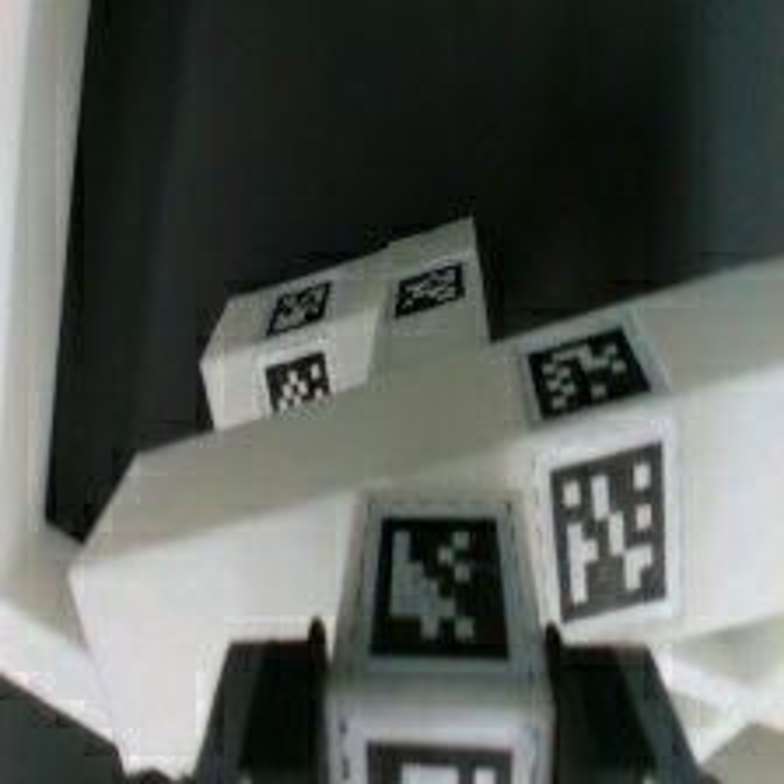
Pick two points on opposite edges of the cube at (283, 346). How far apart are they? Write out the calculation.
True span ~ 5.8 cm
Opposite edges: (205, 371), (379, 317)
Span in the image = sqrt((379 - 205)**2 + (371 - 317)**2) = 182 px
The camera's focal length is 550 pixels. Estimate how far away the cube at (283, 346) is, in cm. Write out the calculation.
Distance = focal length * true span / span in the image = 550 * 5.8 / 182 = 17.5 cm
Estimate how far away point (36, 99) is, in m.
0.166
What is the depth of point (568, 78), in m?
0.180
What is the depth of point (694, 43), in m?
0.176
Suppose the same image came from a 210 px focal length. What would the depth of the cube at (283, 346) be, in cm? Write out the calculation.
Distance = focal length * true span / span in the image = 210 * 5.8 / 182 = 6.7 cm
